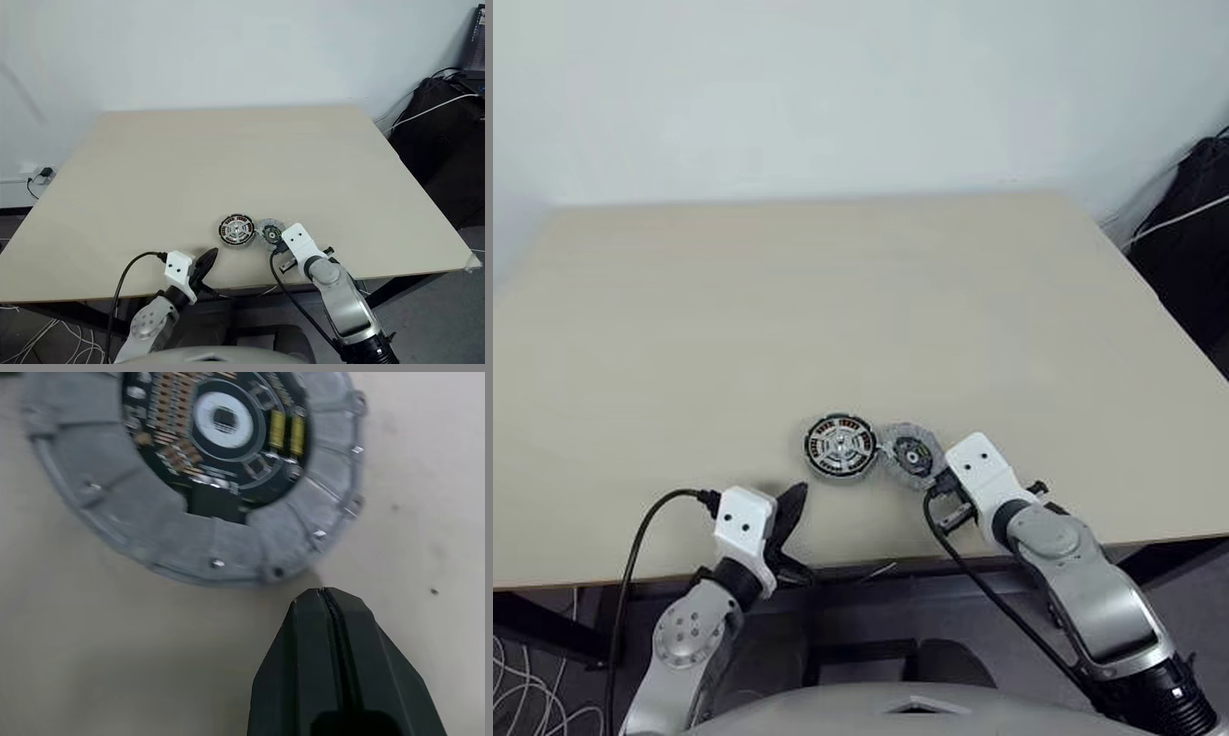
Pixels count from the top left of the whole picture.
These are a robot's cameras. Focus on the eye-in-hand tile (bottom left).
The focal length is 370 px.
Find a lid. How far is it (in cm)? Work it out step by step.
Location: (216, 535)
Endpoints: (38, 459), (362, 459)
Span in the image = 362 − 38 = 324 px
Physical span ≈ 8.3 cm
Distance from the camera = focal length × physical span / span in the image = 370 × 8.3 / 324 = 9.5 cm
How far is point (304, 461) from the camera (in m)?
0.10
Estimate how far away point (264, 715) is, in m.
0.06
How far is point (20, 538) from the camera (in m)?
0.08
